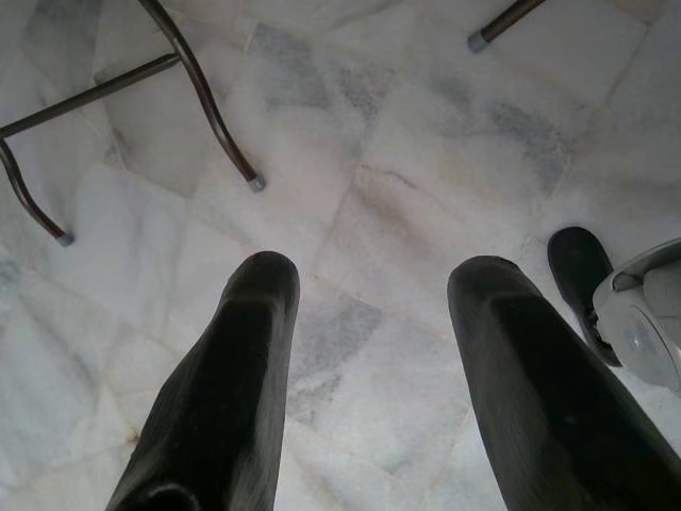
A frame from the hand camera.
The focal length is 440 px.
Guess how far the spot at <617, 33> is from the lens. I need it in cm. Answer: Somewhere near 56.1 cm.
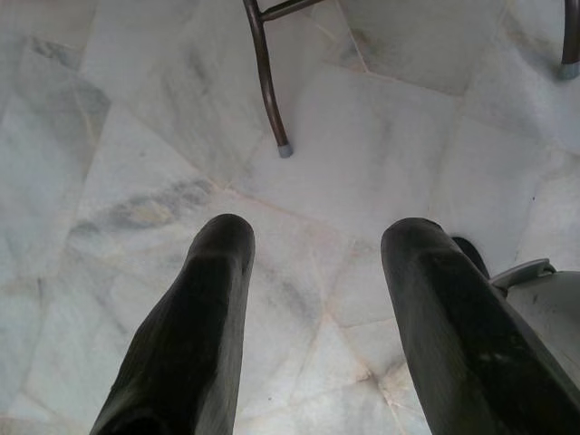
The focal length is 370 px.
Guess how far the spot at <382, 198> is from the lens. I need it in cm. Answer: Somewhere near 62.0 cm.
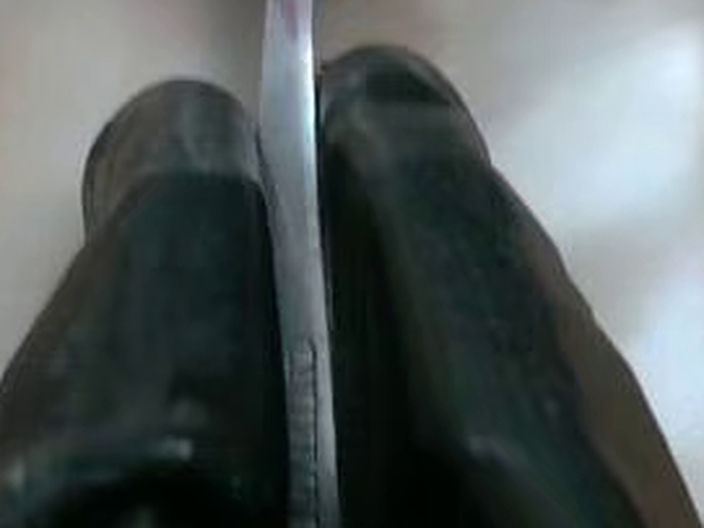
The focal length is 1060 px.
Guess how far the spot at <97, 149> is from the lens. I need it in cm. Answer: Somewhere near 10.4 cm.
